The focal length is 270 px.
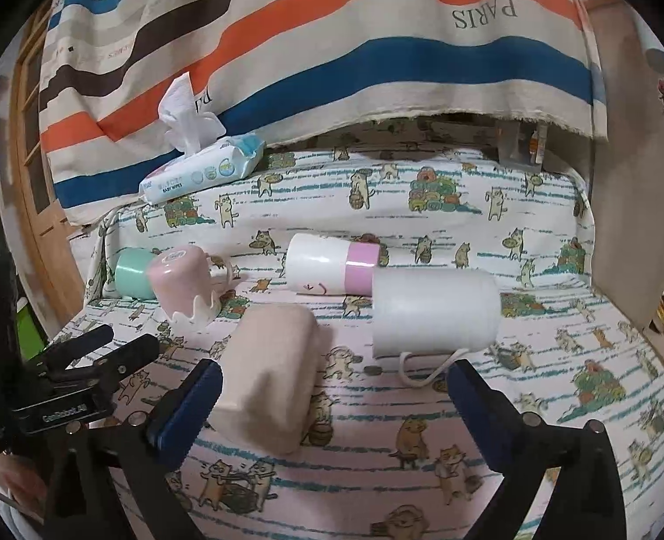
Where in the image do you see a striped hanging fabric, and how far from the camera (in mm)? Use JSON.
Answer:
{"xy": [335, 52], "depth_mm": 287}

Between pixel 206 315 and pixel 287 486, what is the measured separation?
0.771 ft

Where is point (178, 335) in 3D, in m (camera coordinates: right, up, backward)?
(-0.198, -0.082, -0.302)

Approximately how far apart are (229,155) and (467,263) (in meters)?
0.391

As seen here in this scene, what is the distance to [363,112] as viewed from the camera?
1.011 feet

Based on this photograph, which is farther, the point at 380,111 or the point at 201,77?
the point at 201,77

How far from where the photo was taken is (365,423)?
182 mm

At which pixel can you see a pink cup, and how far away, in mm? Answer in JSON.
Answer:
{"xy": [182, 285], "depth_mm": 282}

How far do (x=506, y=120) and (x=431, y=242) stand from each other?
0.734 ft

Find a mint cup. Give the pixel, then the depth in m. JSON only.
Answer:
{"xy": [130, 274], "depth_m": 0.375}

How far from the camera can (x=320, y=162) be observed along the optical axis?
415mm

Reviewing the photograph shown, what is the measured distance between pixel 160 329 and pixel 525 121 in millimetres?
586

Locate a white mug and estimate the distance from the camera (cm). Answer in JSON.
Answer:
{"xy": [436, 311], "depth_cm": 19.8}

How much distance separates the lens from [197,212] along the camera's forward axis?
15.29 inches

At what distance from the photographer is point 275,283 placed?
1.285 feet

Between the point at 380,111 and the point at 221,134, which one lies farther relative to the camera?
the point at 221,134

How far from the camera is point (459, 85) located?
11.42 inches

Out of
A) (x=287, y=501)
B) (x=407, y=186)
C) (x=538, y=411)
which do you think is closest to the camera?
(x=287, y=501)

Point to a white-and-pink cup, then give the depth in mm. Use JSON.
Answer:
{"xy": [335, 269], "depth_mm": 310}

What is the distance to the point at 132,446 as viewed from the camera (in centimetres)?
4.8

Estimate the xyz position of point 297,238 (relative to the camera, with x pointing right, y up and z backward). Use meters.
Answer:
(-0.043, 0.039, -0.328)

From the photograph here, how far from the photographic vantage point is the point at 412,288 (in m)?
0.208

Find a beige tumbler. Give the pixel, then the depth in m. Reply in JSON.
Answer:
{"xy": [269, 377], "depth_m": 0.158}
